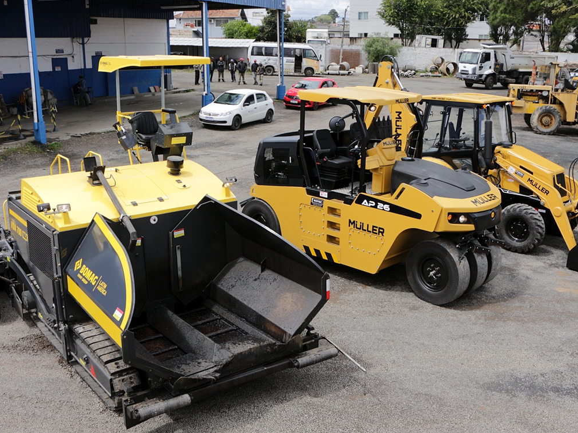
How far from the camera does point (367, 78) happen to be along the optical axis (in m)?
41.4

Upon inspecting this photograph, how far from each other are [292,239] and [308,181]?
947 millimetres

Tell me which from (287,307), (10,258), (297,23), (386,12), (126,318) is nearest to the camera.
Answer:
(126,318)

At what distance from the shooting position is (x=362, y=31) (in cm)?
6728

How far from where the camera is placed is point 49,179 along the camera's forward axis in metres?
6.08

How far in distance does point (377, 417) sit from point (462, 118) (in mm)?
6058

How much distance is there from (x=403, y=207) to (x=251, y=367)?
323 cm

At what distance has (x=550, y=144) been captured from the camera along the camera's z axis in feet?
63.5

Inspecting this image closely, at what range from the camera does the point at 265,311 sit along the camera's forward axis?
5.74m

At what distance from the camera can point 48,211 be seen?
5.38 meters

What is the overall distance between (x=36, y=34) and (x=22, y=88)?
7.30 feet

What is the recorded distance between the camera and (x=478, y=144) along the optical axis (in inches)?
375

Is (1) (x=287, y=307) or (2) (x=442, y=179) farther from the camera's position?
(2) (x=442, y=179)

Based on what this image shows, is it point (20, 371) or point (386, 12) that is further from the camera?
point (386, 12)

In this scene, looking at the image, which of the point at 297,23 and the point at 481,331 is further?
the point at 297,23

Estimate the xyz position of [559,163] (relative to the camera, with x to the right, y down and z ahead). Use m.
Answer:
(7.78, -1.54, 16.29)

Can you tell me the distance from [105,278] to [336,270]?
14.9 feet

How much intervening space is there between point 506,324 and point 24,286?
18.8 ft

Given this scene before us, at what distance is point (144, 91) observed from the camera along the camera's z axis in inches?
1160

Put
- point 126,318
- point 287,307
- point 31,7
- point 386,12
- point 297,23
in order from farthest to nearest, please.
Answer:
point 297,23, point 386,12, point 31,7, point 287,307, point 126,318

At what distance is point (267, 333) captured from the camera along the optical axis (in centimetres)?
565

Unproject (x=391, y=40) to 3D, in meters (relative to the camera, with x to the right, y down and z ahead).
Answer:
(9.14, -15.72, 50.73)

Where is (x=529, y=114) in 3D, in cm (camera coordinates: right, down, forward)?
(920, -392, 2168)
